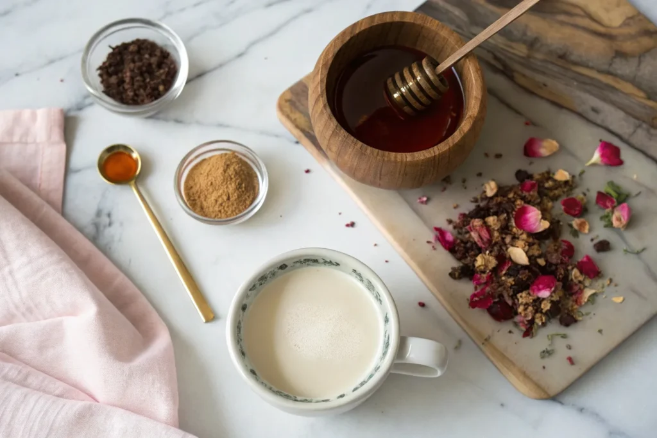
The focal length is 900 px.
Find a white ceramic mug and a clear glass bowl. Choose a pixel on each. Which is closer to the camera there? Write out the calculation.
White ceramic mug: pixel (387, 351), depth ≈ 47.0 cm
Clear glass bowl: pixel (127, 35), depth ≈ 57.2 cm
Compare the depths: 47.0 < 57.2
Closer: white ceramic mug
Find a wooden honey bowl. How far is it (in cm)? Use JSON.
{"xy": [371, 156], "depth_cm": 48.1}
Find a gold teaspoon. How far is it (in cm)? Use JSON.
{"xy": [169, 247], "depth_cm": 53.4}
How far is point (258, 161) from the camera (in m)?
0.542
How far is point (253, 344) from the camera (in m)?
0.488
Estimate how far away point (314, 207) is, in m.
0.543
